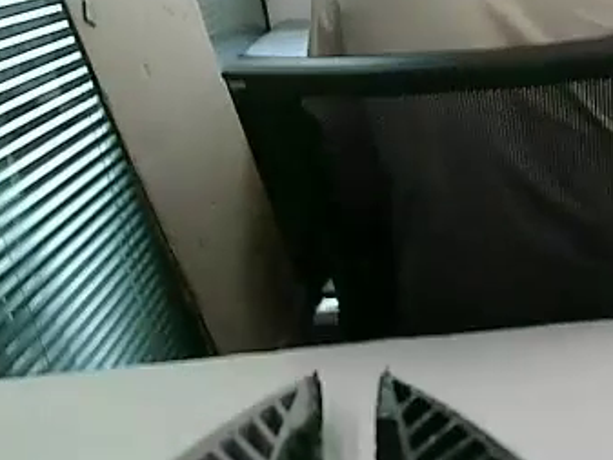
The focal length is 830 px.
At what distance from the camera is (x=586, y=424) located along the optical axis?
1.259 feet

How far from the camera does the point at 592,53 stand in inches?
21.26

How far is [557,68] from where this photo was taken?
0.55m

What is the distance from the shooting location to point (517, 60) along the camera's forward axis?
1.812 feet

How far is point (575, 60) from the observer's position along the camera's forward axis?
1.784 ft

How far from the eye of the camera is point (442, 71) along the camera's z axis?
568mm

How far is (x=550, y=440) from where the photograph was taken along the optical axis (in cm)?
38.0
